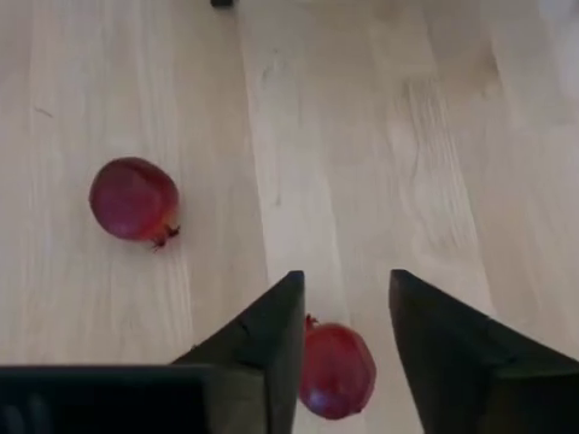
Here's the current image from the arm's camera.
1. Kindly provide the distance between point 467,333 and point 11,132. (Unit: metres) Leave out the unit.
0.290
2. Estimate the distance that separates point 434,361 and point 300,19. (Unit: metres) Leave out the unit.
0.274
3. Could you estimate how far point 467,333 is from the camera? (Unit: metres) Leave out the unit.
0.066
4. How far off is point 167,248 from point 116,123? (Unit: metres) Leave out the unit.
0.091
